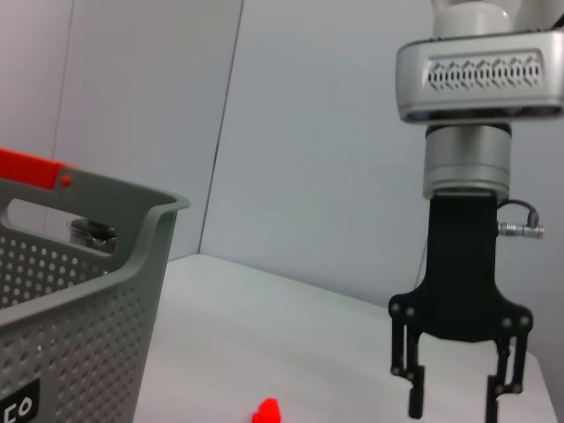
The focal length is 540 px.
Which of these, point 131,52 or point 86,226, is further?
point 131,52

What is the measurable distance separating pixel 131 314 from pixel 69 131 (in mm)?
352

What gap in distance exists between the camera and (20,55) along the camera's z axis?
1.758ft

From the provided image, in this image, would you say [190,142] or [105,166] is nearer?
[105,166]

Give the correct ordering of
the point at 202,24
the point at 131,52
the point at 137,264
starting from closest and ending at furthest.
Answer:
the point at 137,264 → the point at 131,52 → the point at 202,24

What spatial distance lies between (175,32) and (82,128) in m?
0.223

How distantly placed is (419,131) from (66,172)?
60.1 centimetres

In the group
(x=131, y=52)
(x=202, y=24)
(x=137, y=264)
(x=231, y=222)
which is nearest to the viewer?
(x=137, y=264)

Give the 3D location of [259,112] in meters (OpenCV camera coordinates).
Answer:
(-0.030, -0.180, 0.936)

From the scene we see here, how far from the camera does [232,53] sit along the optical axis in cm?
93.6

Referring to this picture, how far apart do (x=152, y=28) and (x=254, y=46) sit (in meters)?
0.242

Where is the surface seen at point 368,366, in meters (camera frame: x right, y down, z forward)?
(0.111, 0.182, 0.652)

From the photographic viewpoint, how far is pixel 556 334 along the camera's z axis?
0.852 m

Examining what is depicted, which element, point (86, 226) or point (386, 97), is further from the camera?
point (386, 97)

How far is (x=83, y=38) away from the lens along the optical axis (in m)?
0.610

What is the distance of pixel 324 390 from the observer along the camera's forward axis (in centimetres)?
56.4

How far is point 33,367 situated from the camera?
0.260 meters

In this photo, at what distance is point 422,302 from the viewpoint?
396mm

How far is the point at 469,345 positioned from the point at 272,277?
33.6 cm

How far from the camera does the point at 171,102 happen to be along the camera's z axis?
0.801m

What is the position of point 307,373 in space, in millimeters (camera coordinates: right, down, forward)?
(35, 175, 596)

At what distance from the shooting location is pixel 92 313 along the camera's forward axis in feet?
0.973

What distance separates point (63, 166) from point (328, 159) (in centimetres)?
54.8
